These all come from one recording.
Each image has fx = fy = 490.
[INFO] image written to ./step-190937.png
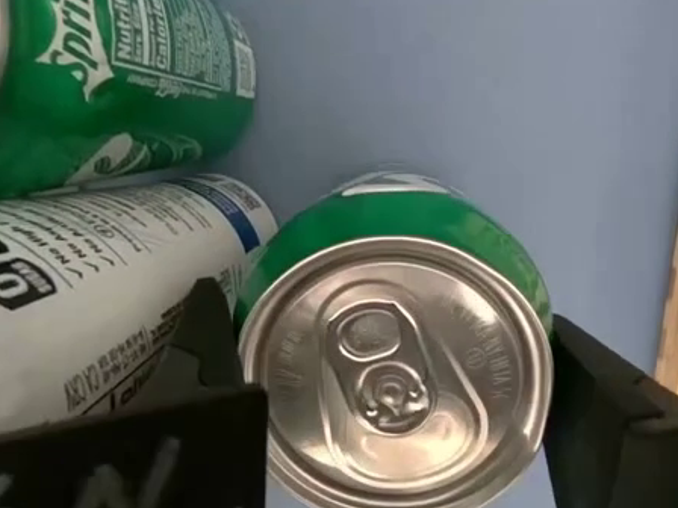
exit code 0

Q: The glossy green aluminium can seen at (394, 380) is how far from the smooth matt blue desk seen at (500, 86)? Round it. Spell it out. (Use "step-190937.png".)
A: Thirteen centimetres.
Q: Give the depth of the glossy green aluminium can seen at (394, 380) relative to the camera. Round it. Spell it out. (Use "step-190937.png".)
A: Eight centimetres.
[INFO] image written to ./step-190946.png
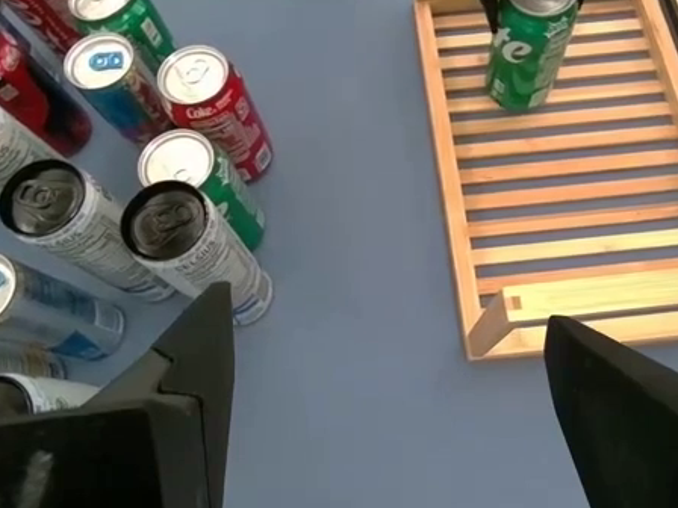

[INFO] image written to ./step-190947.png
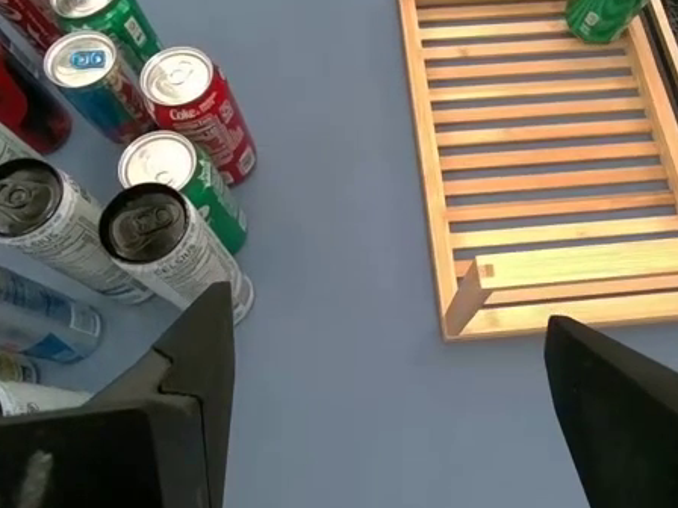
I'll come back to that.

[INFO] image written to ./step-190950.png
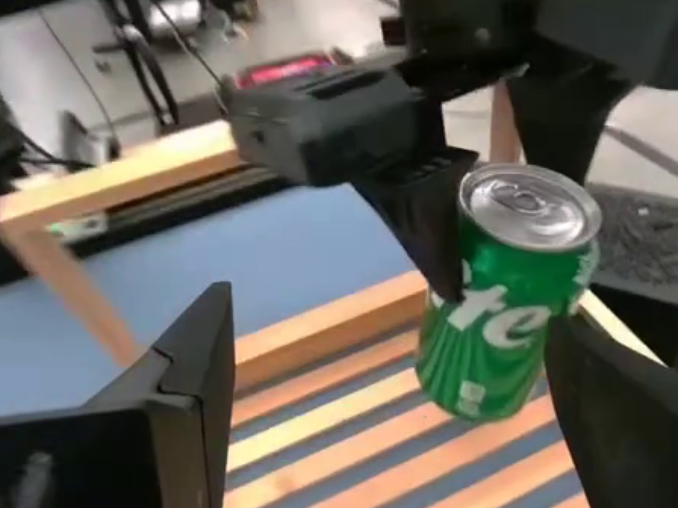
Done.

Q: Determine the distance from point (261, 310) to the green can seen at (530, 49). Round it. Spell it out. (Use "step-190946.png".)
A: Thirty-one centimetres.
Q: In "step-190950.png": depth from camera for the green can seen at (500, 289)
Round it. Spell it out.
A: Eighteen centimetres.
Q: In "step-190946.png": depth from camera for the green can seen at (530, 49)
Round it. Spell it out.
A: Thirty-nine centimetres.
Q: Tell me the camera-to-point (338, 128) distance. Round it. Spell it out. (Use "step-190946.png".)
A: Forty-nine centimetres.
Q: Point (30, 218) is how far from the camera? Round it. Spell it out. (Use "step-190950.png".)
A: Twenty-two centimetres.
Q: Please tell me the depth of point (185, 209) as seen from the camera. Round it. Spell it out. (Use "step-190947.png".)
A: Thirty-one centimetres.
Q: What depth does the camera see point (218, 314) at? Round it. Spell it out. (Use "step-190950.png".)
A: Nine centimetres.
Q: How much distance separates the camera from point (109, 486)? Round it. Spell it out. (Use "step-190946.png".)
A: Five centimetres.
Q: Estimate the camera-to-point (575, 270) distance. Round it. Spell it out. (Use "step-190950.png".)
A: Seventeen centimetres.
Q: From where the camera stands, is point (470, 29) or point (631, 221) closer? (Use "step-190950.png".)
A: Point (470, 29).
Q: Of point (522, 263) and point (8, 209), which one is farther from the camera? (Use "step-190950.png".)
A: Point (8, 209).
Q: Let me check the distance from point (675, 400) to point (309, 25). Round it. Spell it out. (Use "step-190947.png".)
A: Fifty-six centimetres.
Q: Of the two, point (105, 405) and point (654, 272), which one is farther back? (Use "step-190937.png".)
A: Point (654, 272).
